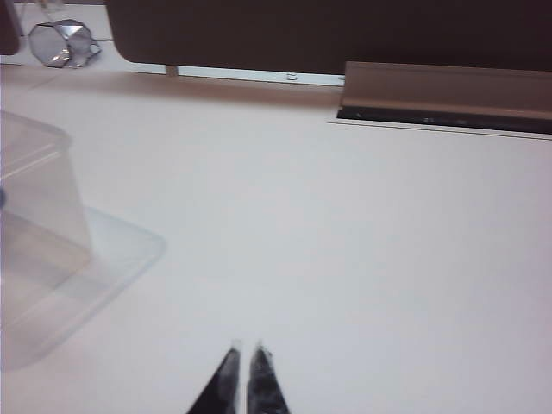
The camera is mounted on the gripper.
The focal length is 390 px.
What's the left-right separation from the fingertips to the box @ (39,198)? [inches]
Left: 6.1 inches.
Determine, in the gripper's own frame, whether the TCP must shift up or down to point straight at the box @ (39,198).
Down.
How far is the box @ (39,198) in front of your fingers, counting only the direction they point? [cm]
16.2 centimeters.
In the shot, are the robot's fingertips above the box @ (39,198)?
No.
